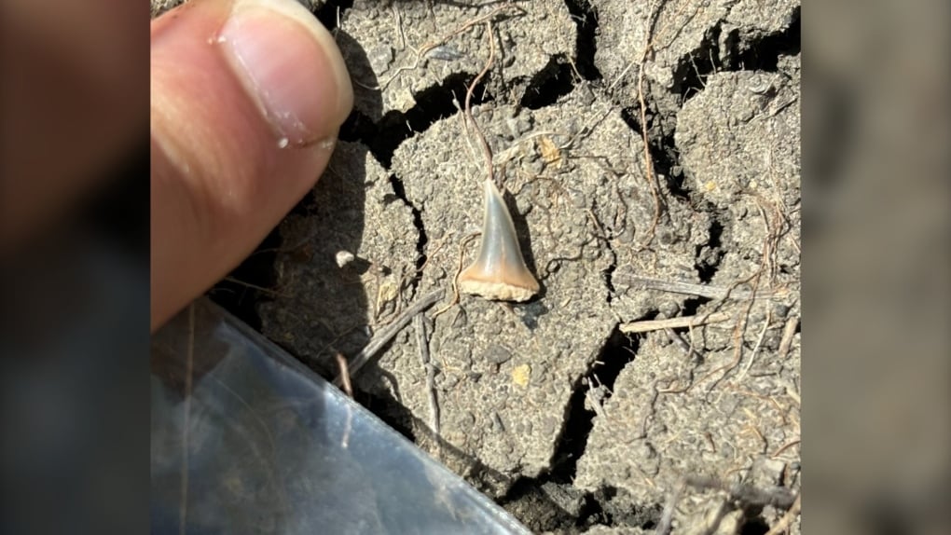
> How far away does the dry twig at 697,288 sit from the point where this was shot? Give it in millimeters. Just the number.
121
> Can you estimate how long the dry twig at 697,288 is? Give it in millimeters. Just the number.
21
